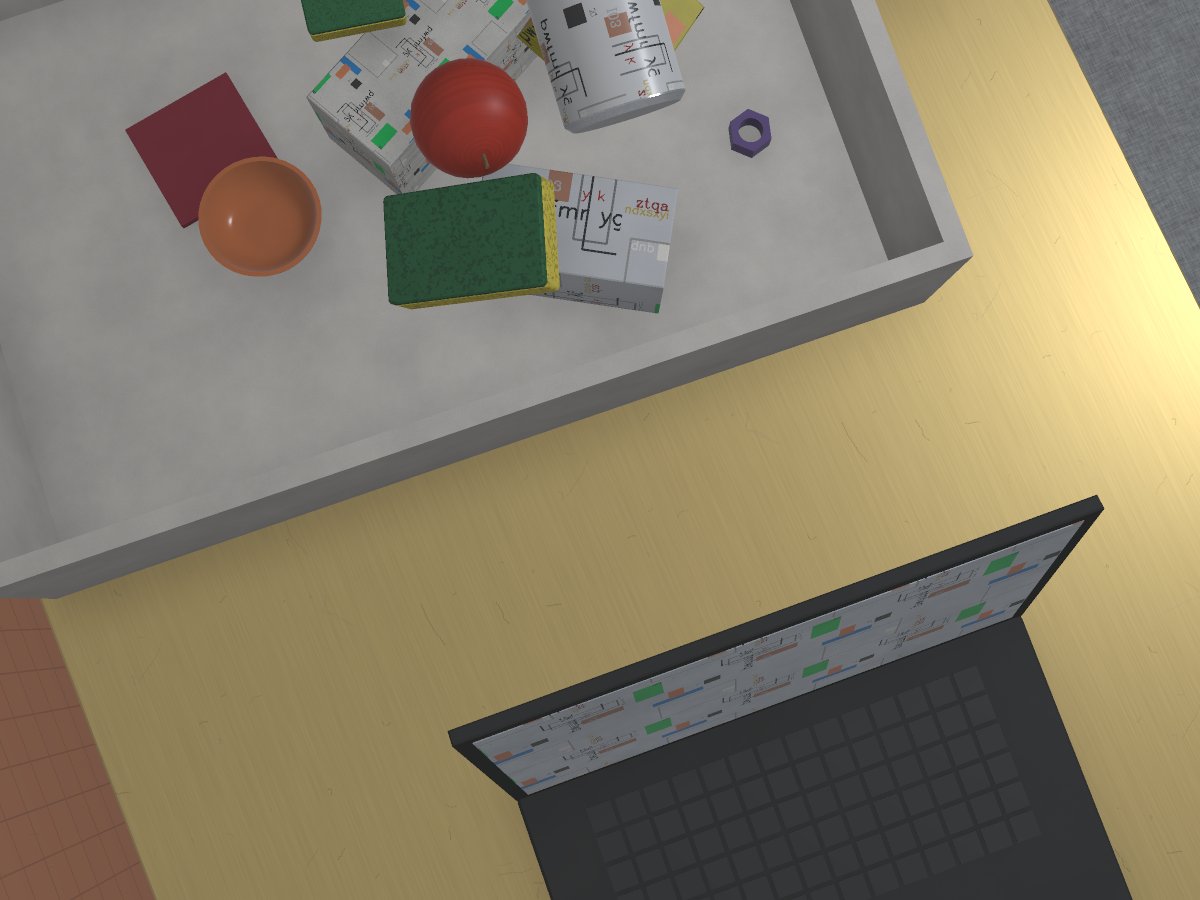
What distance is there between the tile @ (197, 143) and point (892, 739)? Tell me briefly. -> Around 0.598 m.
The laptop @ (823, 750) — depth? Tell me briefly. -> It's about 0.850 m away.
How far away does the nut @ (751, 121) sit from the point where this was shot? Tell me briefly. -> The nut @ (751, 121) sits about 0.899 m away.
